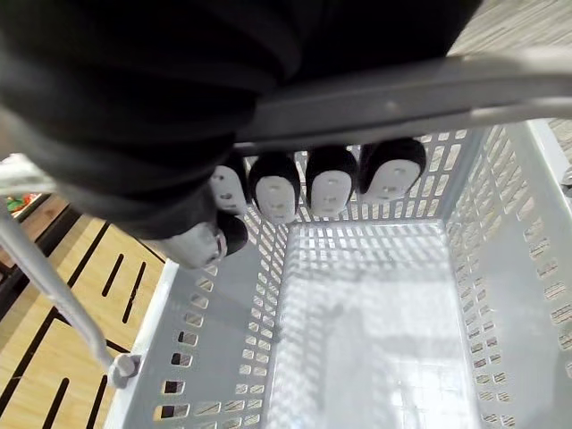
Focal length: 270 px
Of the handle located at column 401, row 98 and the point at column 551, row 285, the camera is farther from the point at column 551, row 285.
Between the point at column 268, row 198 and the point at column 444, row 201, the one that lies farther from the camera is the point at column 444, row 201.
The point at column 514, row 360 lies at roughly 7 inches from the camera.
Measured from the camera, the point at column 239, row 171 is 3 inches away.
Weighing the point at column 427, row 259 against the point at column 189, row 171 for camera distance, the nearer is the point at column 189, row 171.
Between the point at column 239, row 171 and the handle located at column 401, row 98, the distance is 2 inches.
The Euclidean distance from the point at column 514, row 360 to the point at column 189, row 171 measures 9 inches.
